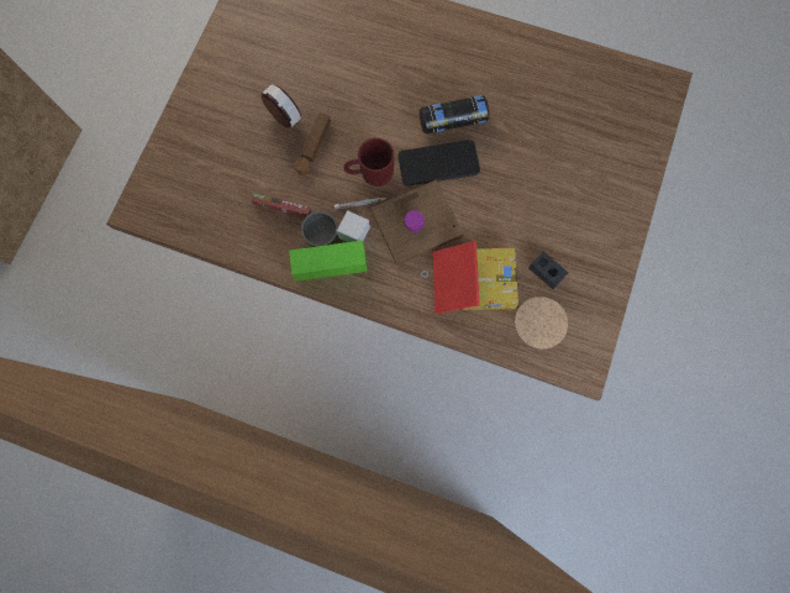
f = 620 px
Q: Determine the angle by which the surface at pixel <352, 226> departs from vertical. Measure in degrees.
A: 90 degrees.
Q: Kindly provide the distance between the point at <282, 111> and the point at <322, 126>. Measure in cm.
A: 8.9 centimeters.
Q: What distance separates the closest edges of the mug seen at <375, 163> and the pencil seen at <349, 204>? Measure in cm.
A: 2.6 centimeters.
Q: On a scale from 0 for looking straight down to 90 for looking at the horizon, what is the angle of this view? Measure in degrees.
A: 14 degrees.
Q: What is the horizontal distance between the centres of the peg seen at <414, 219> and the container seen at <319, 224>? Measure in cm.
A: 18.4 centimeters.
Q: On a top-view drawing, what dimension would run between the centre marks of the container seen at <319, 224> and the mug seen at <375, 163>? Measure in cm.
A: 17.2 centimeters.
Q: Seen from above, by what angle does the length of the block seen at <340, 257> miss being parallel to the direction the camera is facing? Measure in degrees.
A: 86 degrees.
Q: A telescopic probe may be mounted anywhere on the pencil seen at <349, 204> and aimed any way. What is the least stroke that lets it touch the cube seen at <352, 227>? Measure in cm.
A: 2.2 centimeters.
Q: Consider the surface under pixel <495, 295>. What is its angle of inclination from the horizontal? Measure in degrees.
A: 0 degrees.
